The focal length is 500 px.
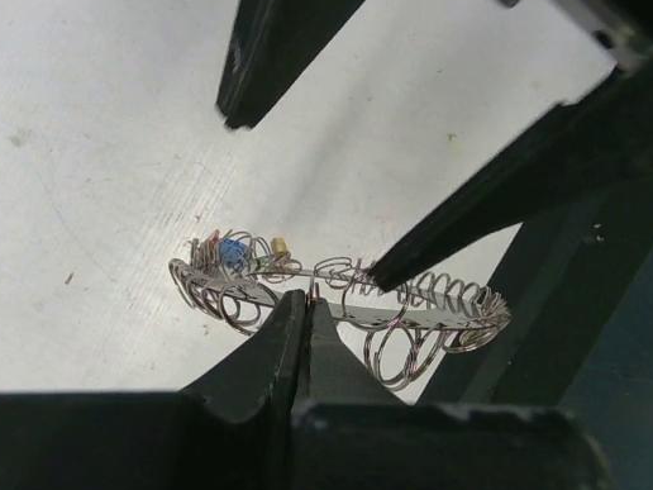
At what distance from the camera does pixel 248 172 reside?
1.493 ft

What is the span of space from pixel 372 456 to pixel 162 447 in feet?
0.046

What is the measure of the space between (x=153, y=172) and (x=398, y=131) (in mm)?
227

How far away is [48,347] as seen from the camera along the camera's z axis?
449 millimetres

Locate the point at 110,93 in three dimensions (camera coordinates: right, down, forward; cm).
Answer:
(-19.0, -13.4, 43.5)

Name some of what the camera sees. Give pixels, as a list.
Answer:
- keyring [427, 303]

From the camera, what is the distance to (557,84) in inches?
18.93

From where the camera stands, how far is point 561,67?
48.0 cm

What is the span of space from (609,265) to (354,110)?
0.990 feet

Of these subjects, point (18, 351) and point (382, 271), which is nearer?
point (382, 271)

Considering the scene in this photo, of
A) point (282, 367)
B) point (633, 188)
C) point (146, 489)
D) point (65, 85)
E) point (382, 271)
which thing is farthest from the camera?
point (633, 188)

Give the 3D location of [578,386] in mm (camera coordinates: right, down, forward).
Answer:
(262, 147, 514)

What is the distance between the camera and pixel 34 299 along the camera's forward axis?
444 mm

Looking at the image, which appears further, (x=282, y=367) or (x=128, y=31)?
(x=128, y=31)

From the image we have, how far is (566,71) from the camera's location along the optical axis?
1.577ft

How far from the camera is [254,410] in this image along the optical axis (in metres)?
0.065

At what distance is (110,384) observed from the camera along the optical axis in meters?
0.459

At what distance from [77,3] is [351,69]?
244mm
